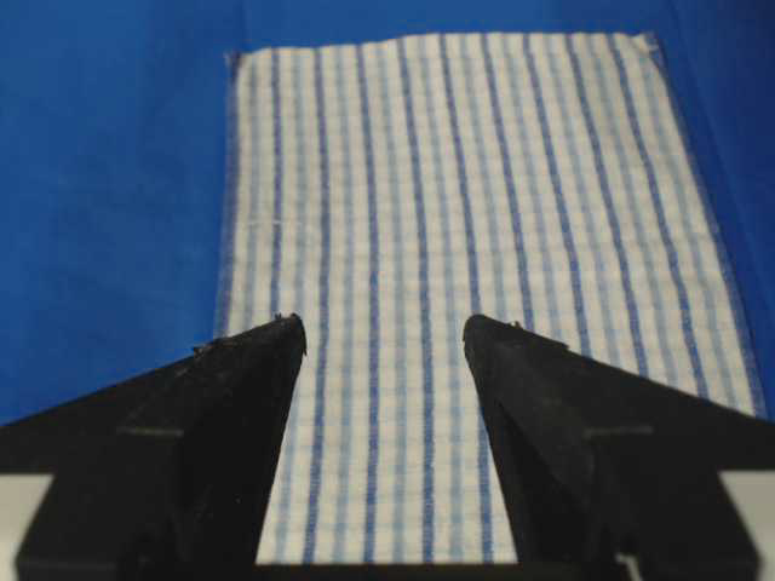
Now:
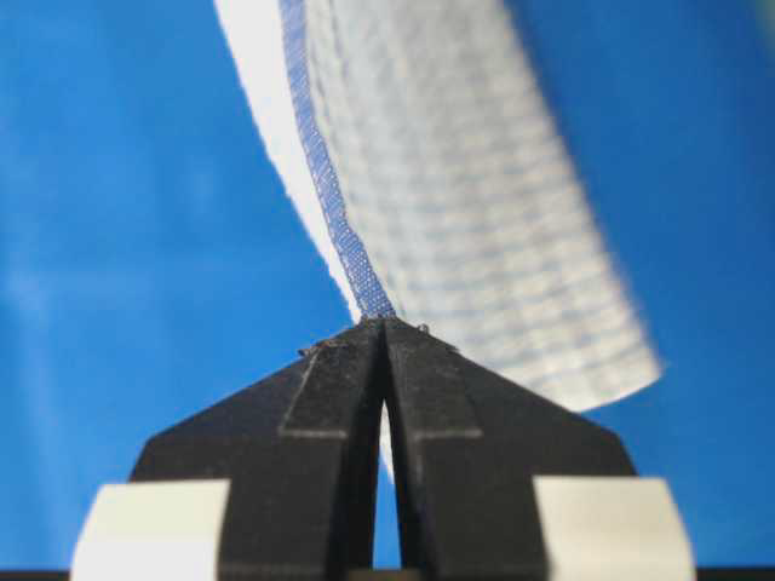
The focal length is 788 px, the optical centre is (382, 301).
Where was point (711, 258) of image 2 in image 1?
out of view
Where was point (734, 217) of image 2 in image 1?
out of view
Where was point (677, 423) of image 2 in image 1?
out of view
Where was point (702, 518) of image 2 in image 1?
out of view
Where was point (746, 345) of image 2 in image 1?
out of view
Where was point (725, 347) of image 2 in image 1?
out of view
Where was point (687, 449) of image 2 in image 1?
out of view
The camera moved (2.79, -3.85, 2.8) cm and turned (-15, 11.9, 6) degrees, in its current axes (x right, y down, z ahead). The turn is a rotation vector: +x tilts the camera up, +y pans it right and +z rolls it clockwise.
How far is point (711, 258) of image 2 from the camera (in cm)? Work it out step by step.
In image 1: out of view, so can't triangulate
Depth ≈ 39.9 cm
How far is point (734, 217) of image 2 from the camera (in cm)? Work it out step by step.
In image 1: out of view, so can't triangulate
Depth ≈ 40.6 cm
